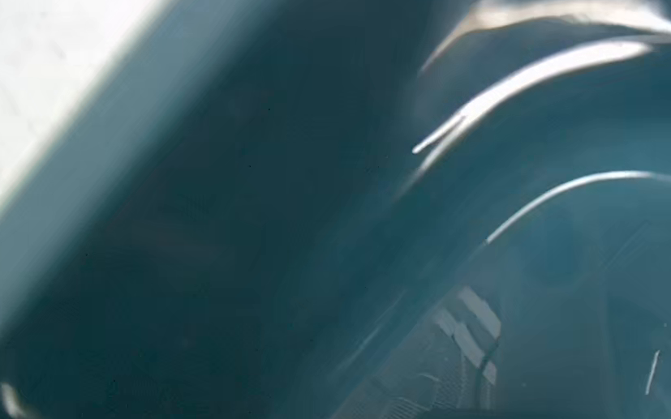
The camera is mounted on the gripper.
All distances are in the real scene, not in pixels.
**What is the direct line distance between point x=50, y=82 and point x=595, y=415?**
Around 11.1cm.

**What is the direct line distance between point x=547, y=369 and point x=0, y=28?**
Around 11.1cm.

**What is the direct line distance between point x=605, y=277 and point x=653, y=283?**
Around 0.8cm.

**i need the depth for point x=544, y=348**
Around 8.8cm.

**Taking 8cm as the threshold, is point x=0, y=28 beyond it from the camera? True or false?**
True.

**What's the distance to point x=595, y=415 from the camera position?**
Around 8.4cm.

